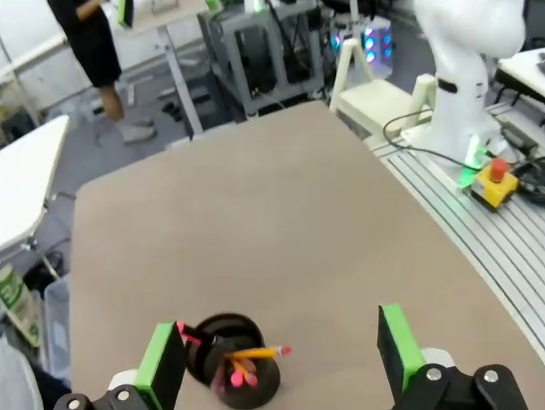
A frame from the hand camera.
Input: Say whether the surface at column 111, row 136 sits closer to the lens than the surface at column 532, row 228 does. (yes/no)
Output: No.
Input: Give me the direct distance from the surface at column 383, row 180 to the surface at column 91, row 61. Use centimetres. Leave out the unit.
Output: 223.1
Input: i need the depth for the surface at column 91, row 61
Use centimetres. Leave out the unit.
Output: 208.0
Input: How far apart, point to point, are the surface at column 111, row 136 and the surface at column 443, row 213 (centimetres)? Leave out the unit.
Output: 292.8
Input: what depth is the surface at column 79, row 179 at
Use centimetres. Leave out the unit.
Output: 256.0
Input: Of the surface at column 443, row 213 and the surface at column 383, row 180, which one is farther from the camera?
Output: surface at column 443, row 213
Input: What distance separates the surface at column 92, row 282 from the camera (centimetres)? Leave out the unit.
Output: 55.2
